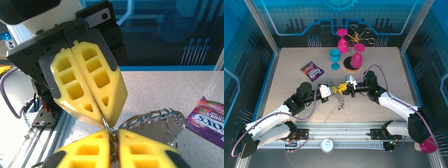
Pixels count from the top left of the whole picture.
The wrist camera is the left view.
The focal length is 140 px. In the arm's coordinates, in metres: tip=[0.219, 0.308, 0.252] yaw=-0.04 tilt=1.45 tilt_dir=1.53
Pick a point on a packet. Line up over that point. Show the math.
Packet: at (207, 120)
Going straight down, the gripper lands at: (114, 136)
Offset right in the image ≈ 0.261 m
Offset up in the image ≈ 0.204 m
Image right, in the arm's axes = (cos(yaw), sin(yaw)) = (cos(-0.04), sin(-0.04)) = (0.999, -0.040)
Image up, in the arm's axes = (-sin(yaw), cos(yaw)) = (0.040, 0.999)
Move = offset right × image right + offset up × image up = 0.261 × (0.999, -0.040) + 0.204 × (0.040, 0.999) = (0.269, 0.193) m
Goal = tip + move = (0.219, 0.308) + (0.269, 0.193) = (0.488, 0.501) m
Length of the move = √(0.269² + 0.193²) = 0.331 m
Lined up already (within 0.02 m)? 0.331 ≥ 0.02, so no
